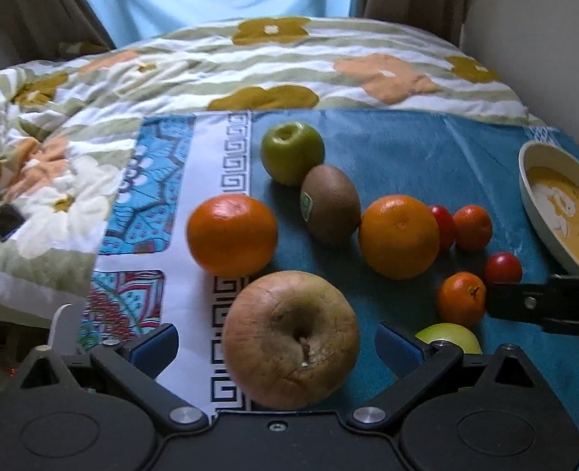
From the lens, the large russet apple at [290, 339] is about 13.8 cm away.
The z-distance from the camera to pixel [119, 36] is 116.5 cm.
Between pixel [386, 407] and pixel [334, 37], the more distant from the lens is pixel [334, 37].
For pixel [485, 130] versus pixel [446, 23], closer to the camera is pixel [485, 130].
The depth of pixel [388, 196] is 20.8 cm.
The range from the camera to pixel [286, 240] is 23.8 cm.
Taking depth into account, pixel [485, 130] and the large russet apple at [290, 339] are 37.7 cm apart.
